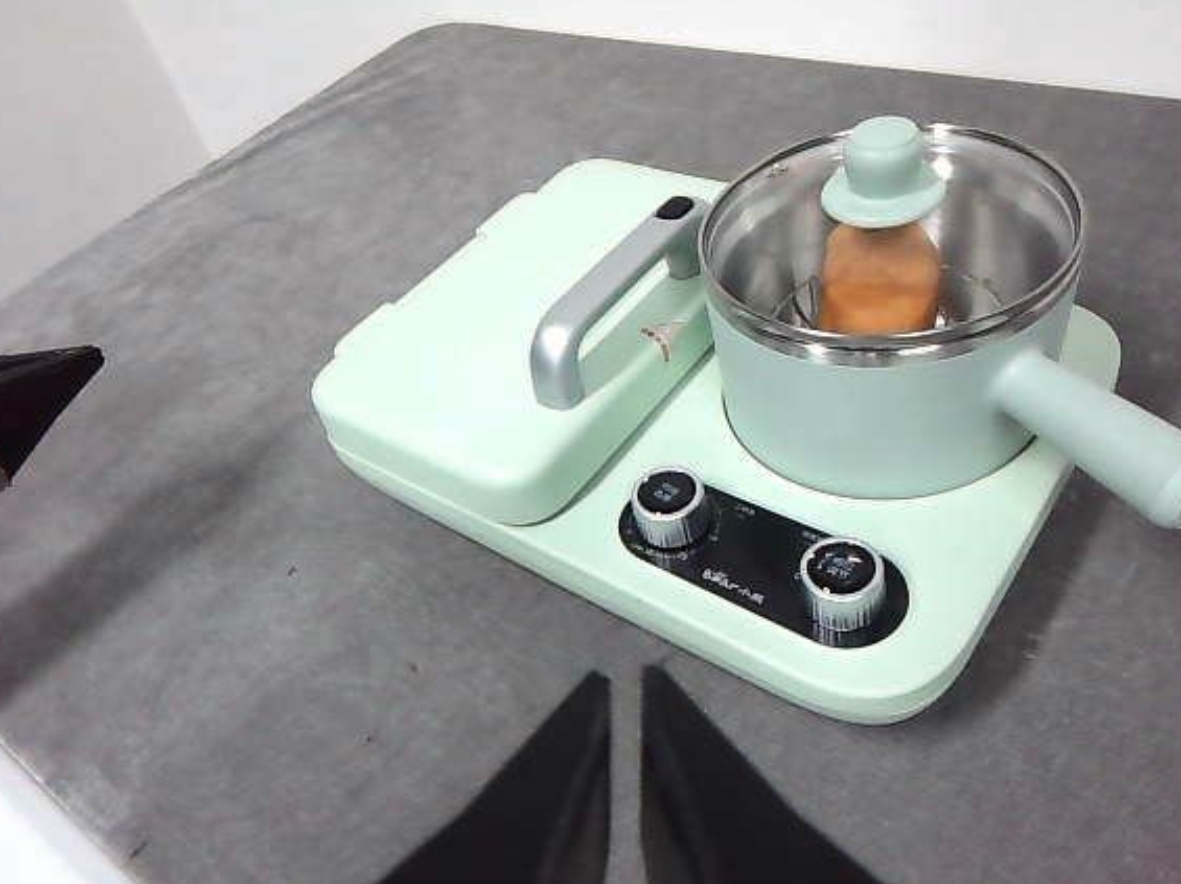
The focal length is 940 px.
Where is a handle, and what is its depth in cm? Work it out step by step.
Position in the image: (667, 233)
Endpoints: (534, 388), (703, 203)
Span in pixels = √((703 - 534)² + (388 - 203)²) = 251 px
Physical span ≈ 12.9 cm
Distance = focal length × physical span / span in pixels = 940 × 12.9 / 251 = 48.3 cm
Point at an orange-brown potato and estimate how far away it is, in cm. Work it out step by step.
Position in the image: (881, 270)
Endpoints: (822, 277), (939, 277)
Span in pixels = 939 - 822 = 117 px
Physical span ≈ 4.8 cm
Distance = focal length × physical span / span in pixels = 940 × 4.8 / 117 = 38.6 cm
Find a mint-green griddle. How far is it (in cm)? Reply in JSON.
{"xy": [429, 406], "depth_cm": 46.8}
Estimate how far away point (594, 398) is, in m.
0.448
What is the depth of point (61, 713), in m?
0.493
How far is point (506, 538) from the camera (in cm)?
45.0
